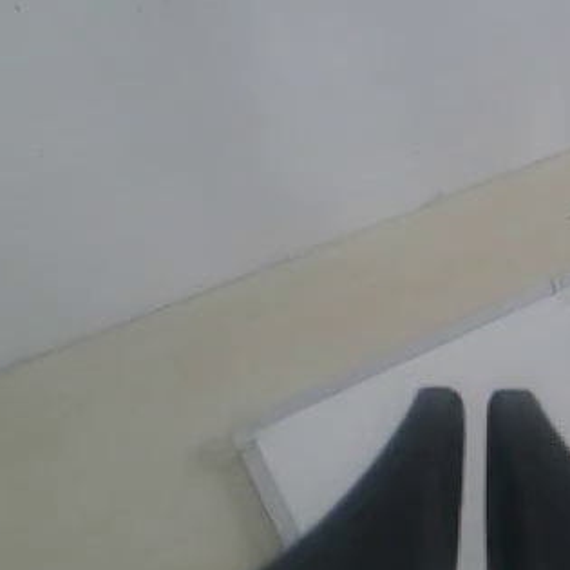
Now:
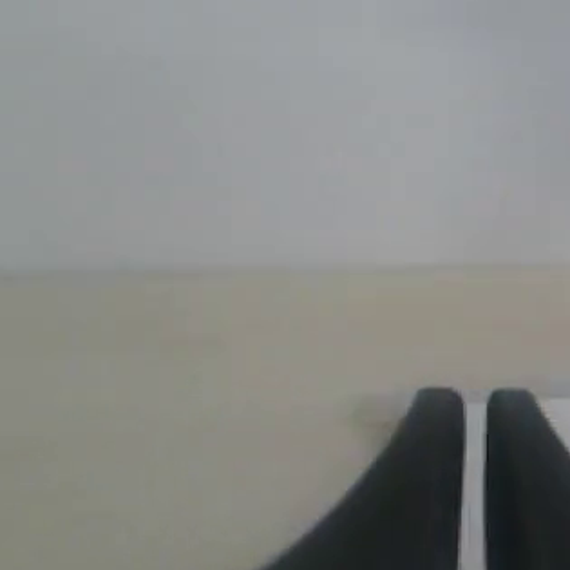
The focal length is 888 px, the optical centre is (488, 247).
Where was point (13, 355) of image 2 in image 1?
out of view
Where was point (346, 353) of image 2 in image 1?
[171, 404]
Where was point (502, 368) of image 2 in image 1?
[306, 369]
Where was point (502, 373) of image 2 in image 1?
[308, 374]
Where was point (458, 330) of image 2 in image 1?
[260, 344]
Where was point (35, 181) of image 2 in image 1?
out of view
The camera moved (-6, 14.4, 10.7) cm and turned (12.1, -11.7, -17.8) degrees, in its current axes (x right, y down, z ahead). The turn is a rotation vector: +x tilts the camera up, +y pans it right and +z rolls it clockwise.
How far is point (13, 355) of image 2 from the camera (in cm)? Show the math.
Match in image 1: out of view, so can't triangulate
Depth by eye ≈ 59.9 cm
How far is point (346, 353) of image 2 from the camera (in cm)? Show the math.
Match in image 1: (171, 404)
Lens distortion: small
With the camera's turn undone = (171, 404) rotated by (-12.1, 11.7, 17.8) degrees = (291, 512)
Disparity in y = 512 − 353 = 159 px
Pixels from centre = 512 − 247 = 265 px
Depth = (focal length × move down − pixels from centre × move ahead) / disparity = (888 × 14.4 − 265 × 10.7) / 159 = (12787.2 − 2835.5) / 159 = 9951.7 / 159 = 62.6 cm
